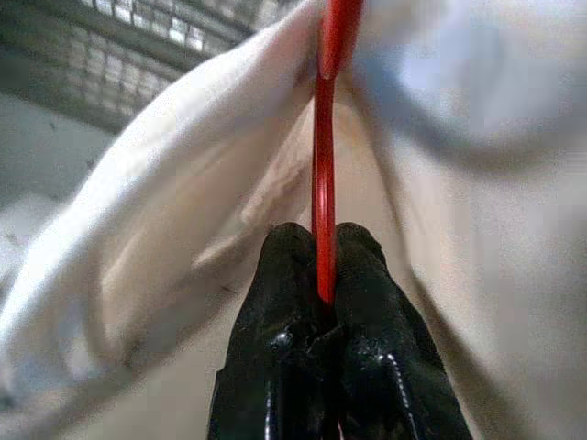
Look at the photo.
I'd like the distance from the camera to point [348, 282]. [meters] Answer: The depth is 0.070 m.
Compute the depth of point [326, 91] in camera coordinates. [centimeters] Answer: Depth: 7.6 cm.
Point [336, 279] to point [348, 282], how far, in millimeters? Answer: Straight line: 2 mm.
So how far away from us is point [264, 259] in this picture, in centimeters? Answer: It's 7.3 cm away.
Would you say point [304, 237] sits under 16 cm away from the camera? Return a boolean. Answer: true
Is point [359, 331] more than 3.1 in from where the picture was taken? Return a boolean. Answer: false
